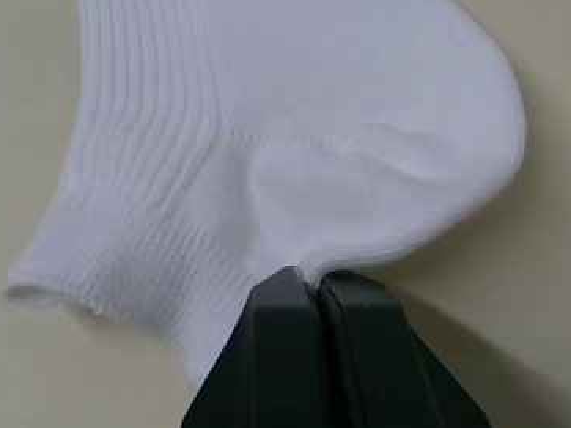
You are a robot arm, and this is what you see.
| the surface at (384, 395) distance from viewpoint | 6.4 cm |
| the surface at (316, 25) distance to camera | 12.4 cm |
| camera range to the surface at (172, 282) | 10.5 cm |
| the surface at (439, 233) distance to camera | 9.8 cm |
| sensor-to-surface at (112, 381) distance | 10.8 cm |
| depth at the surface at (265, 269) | 10.1 cm |
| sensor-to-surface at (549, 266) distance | 9.6 cm |
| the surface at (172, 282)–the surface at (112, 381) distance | 2.2 cm |
